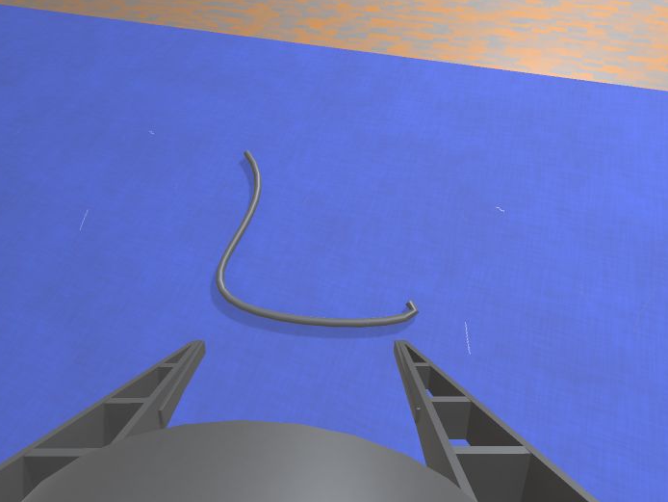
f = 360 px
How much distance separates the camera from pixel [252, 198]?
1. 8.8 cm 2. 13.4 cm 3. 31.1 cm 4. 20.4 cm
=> 3.
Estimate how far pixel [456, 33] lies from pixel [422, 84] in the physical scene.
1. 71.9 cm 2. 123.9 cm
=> 2.
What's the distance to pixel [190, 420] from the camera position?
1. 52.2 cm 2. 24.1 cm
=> 2.
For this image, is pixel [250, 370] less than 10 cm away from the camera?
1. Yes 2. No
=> 2.
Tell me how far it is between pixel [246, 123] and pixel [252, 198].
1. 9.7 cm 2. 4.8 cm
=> 1.
